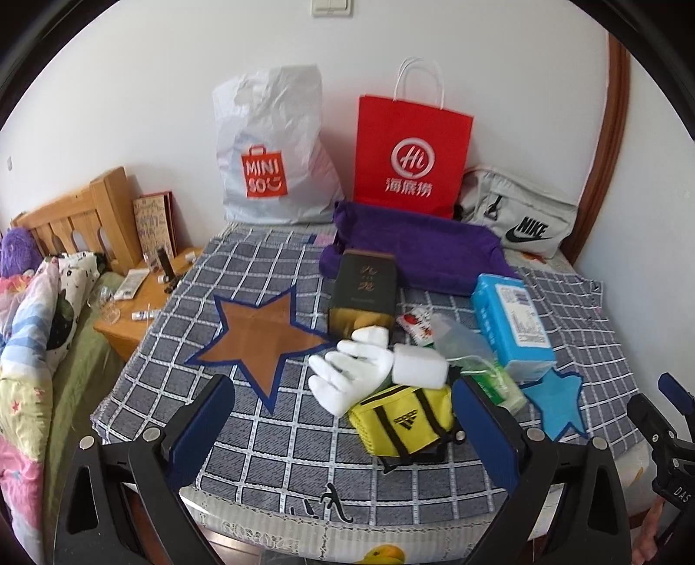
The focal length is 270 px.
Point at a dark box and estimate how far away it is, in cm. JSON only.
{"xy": [365, 291], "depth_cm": 32.0}
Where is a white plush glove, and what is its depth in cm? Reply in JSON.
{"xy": [352, 370], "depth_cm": 28.0}
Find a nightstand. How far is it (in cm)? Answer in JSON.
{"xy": [130, 304], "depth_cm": 57.5}
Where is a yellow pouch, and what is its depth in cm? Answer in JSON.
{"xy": [403, 421], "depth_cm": 24.8}
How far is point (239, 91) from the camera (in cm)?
31.8
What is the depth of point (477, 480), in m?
0.215
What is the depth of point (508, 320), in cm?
30.5
